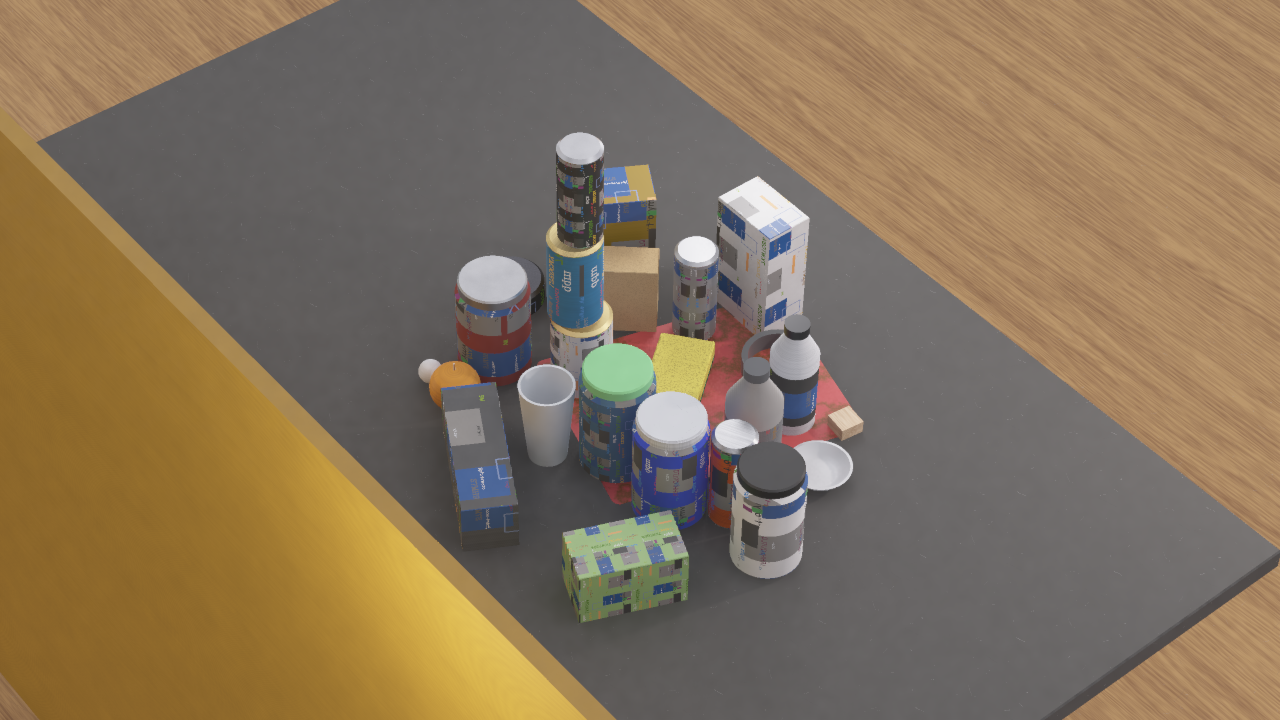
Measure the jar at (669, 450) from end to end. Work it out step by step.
Real size ~ 13.3 cm
Edges: (669, 509), (671, 392)
Size in the image = sqrt((671 - 669)**2 + (509 - 392)**2) = 117 px
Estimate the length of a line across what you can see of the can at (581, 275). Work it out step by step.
Real size ~ 6.5 cm
Edges: (546, 275), (603, 275)
Size in the image = 603 - 546 = 57 px
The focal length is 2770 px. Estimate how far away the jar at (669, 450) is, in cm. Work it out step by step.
Depth = focal length * real size / size in the image = 2770 * 13.3 / 117 = 314.9 cm
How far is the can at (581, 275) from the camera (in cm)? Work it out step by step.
Depth = focal length * real size / size in the image = 2770 * 6.5 / 57 = 315.9 cm
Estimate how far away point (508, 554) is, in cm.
311.7
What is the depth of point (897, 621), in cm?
305.5
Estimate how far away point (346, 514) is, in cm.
263.6
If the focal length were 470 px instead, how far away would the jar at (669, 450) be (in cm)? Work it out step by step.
Depth = focal length * real size / size in the image = 470 * 13.3 / 117 = 53.4 cm
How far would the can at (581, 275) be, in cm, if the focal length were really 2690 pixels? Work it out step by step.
Depth = focal length * real size / size in the image = 2690 * 6.5 / 57 = 306.8 cm
